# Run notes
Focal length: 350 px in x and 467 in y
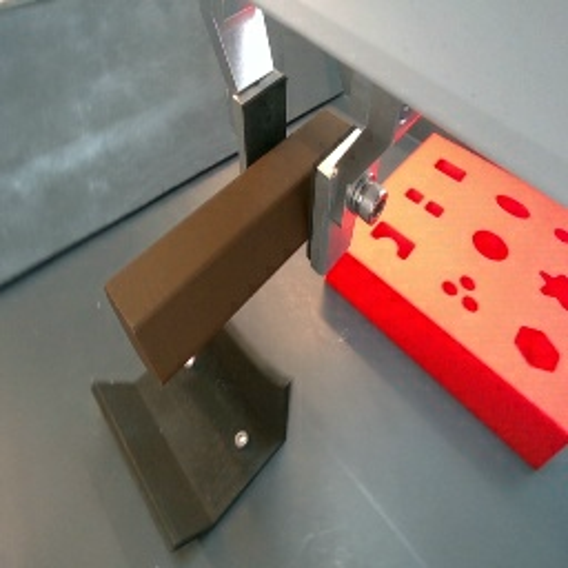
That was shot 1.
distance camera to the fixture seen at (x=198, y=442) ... 283 mm
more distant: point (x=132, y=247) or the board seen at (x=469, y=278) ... Point (x=132, y=247)
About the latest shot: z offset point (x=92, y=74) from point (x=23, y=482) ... 145 mm
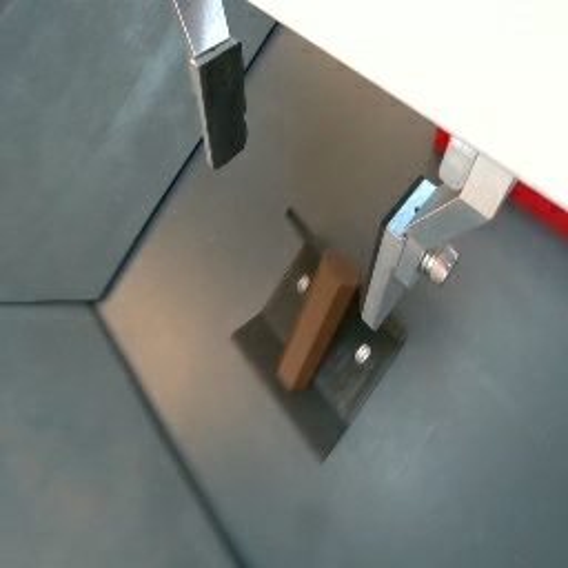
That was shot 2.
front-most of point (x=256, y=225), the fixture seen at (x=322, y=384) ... The fixture seen at (x=322, y=384)
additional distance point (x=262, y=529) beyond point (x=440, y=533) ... 47 mm
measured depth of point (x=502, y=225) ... 301 mm
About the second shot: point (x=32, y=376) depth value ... 371 mm
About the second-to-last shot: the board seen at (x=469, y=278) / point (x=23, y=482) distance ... 407 mm
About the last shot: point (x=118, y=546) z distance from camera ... 311 mm
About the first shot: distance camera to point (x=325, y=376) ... 327 mm
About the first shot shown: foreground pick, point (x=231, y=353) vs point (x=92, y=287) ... Point (x=231, y=353)
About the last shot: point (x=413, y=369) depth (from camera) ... 309 mm
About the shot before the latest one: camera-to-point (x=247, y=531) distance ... 257 mm
